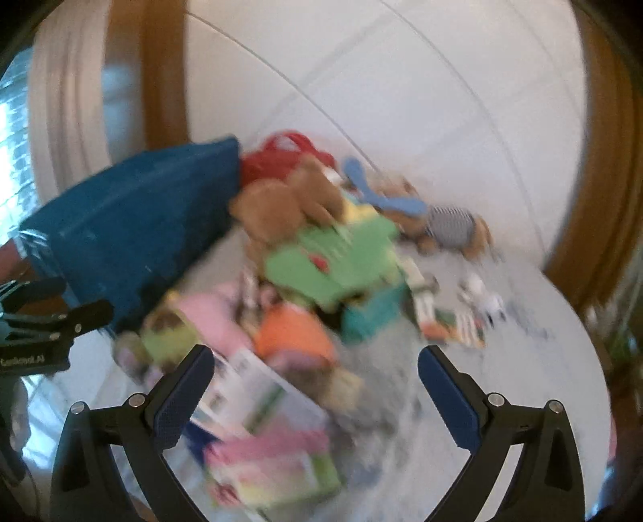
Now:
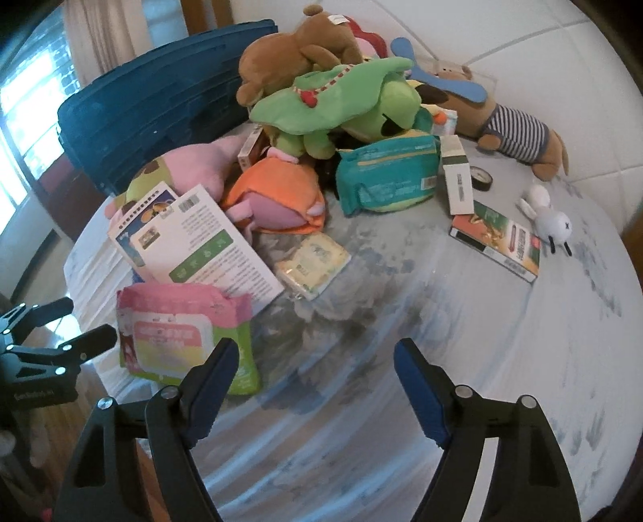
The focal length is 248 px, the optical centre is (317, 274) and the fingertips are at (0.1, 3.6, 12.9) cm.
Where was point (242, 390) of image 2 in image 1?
[332, 488]
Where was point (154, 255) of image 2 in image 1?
[226, 415]
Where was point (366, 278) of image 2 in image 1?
[378, 391]
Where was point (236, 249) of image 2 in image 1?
[289, 395]
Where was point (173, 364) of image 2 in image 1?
[280, 491]
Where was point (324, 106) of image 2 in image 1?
[339, 274]
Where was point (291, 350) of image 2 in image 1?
[349, 452]
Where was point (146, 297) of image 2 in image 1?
[246, 452]
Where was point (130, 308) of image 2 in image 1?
[229, 463]
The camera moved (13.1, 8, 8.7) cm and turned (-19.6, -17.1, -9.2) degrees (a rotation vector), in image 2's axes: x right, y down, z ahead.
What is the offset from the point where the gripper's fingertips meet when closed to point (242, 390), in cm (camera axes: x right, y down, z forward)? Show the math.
Same point in image 1: (332, 488)
Lens distortion: large, but it has little effect on this depth
Without the rotation = (332, 488) rotated by (19.6, 17.1, 9.2) degrees = (376, 380)
Disparity in x = 376 − 242 = 134 px
Pixels from centre = 376 − 317 = 59 px
Depth = (focal length × move right − pixels from centre × move ahead) ÷ disparity = (248 × 13.1 − 59 × 8.7) ÷ 134 = (3248.8 − 513.3) ÷ 134 = 2735.5 ÷ 134 = 20.4 cm
Right of the camera ≈ -6.9 cm
Down from the camera ≈ 10.8 cm
From the fingertips = (right, down, depth) − fingertips = (-6.9, 10.8, 20.4) − (0.1, 3.6, 12.9) = (-7.0, 7.2, 7.5) cm
Would the fingertips close on that exact spot? no
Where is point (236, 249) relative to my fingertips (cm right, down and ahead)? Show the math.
Same point in image 1: (289, 395)
Lens distortion: small
Without the rotation = (289, 395) rotated by (19.6, 17.1, 9.2) degrees = (352, 302)
Disparity in x = 352 − 236 = 116 px
Pixels from centre = 352 − 317 = 35 px
Depth = (focal length × move right − pixels from centre × move ahead) ÷ disparity = (248 × 13.1 − 35 × 8.7) ÷ 116 = (3248.8 − 304.5) ÷ 116 = 2944.3 ÷ 116 = 25.4 cm
Right of the camera ≈ -8.6 cm
Down from the camera ≈ -2.6 cm
From the fingertips = (right, down, depth) − fingertips = (-8.6, -2.6, 25.4) − (0.1, 3.6, 12.9) = (-8.7, -6.2, 12.5) cm
Would the fingertips close on that exact spot? no
